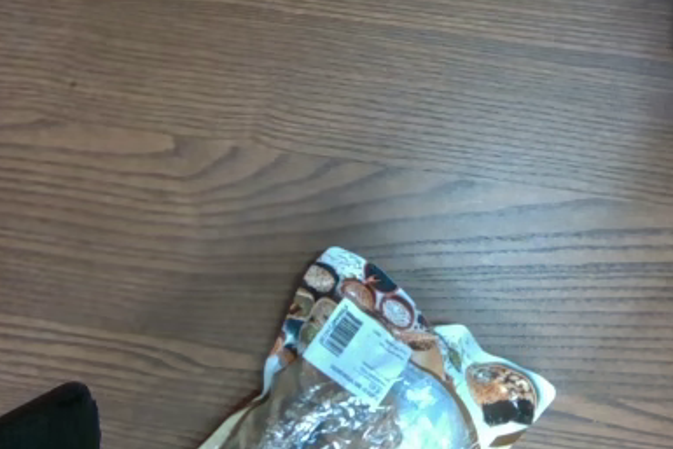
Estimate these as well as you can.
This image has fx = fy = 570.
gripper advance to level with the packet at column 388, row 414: 0.16 m
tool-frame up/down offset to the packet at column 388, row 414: down: 0.16 m
